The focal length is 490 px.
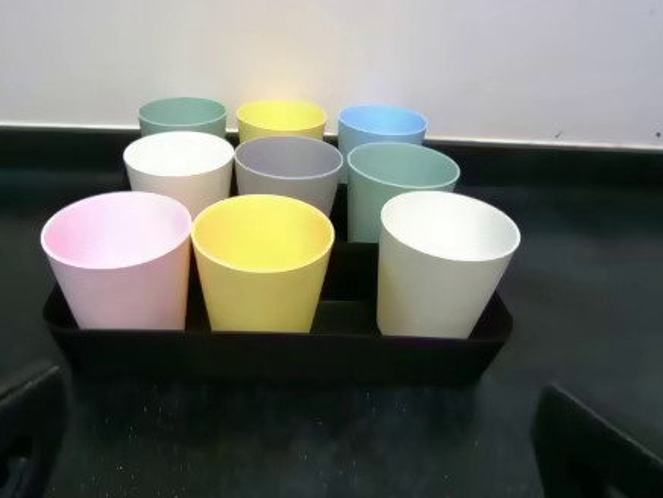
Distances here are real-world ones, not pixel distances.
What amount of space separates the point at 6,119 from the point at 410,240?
1.339 ft

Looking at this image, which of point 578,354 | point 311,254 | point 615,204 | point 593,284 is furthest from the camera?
point 615,204

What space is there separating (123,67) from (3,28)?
10.4 cm

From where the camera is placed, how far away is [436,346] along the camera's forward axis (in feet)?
0.872

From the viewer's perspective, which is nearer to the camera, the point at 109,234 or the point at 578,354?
the point at 109,234

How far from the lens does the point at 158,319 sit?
258 mm

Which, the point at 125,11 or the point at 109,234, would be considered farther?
the point at 125,11

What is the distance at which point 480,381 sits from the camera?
11.64 inches

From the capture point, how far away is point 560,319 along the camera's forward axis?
35.4cm

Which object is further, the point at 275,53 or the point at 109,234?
the point at 275,53

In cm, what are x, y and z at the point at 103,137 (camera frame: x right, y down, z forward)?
(-22.1, -10.9, 45.6)

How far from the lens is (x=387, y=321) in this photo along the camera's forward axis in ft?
0.966

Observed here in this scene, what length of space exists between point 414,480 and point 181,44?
0.385 meters

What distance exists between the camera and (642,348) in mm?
340

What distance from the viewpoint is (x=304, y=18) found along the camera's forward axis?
0.425 m

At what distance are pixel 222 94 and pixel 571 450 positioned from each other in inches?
17.10

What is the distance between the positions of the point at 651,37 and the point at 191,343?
0.489 meters

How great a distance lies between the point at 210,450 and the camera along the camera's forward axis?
237 millimetres

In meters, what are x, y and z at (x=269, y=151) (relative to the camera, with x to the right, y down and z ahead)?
(-0.049, -0.076, 0.378)

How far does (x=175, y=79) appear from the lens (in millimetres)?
439

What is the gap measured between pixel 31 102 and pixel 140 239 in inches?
10.48

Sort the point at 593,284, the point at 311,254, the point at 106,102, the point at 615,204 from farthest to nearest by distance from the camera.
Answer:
the point at 615,204
the point at 106,102
the point at 593,284
the point at 311,254

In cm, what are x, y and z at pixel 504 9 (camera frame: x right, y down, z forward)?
(14.8, -20.8, 44.5)
